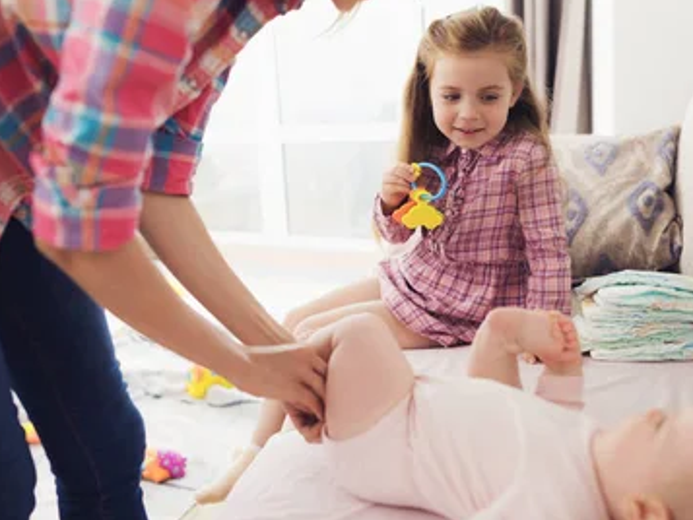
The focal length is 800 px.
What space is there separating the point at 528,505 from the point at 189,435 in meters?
1.40

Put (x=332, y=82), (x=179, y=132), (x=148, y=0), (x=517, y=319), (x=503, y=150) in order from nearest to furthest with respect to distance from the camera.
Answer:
(x=148, y=0) < (x=179, y=132) < (x=517, y=319) < (x=503, y=150) < (x=332, y=82)

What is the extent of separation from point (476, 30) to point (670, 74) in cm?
129

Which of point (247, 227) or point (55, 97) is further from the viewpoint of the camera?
point (247, 227)

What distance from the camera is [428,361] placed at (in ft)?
5.01

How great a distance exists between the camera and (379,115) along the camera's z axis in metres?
4.33

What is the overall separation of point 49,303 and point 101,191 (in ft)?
1.06

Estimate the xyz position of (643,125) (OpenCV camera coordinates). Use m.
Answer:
(1.02, -0.47, 2.76)

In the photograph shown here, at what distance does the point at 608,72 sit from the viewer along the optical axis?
9.20 ft

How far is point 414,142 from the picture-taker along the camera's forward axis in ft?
6.08

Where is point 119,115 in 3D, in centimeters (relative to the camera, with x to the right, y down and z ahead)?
(-18, -11, 61)

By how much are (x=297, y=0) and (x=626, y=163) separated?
1349mm

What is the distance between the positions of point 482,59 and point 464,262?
0.44 m

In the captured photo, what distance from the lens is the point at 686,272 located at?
5.61 feet

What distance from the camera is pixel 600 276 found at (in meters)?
1.80

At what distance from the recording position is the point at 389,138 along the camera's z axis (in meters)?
4.06

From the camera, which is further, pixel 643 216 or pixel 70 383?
pixel 643 216

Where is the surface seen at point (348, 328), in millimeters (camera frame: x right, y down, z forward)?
(2, 91, 1072)

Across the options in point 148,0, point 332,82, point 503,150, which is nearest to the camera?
point 148,0

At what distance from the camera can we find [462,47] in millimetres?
1696

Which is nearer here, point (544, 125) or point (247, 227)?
point (544, 125)

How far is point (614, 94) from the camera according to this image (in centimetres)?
276

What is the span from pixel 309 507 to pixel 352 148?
11.7 ft
